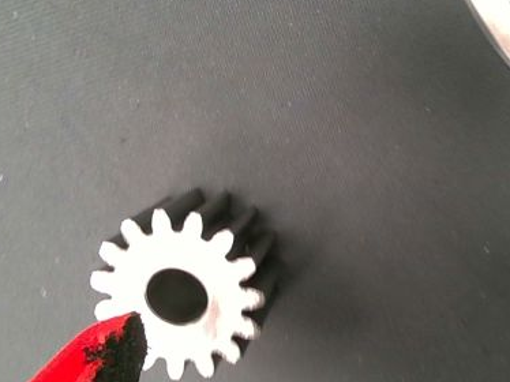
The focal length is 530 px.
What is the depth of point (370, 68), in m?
0.13
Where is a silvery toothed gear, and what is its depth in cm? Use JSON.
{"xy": [183, 269], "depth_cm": 11.8}
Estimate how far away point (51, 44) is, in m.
0.14
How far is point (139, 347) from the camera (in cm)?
9.7
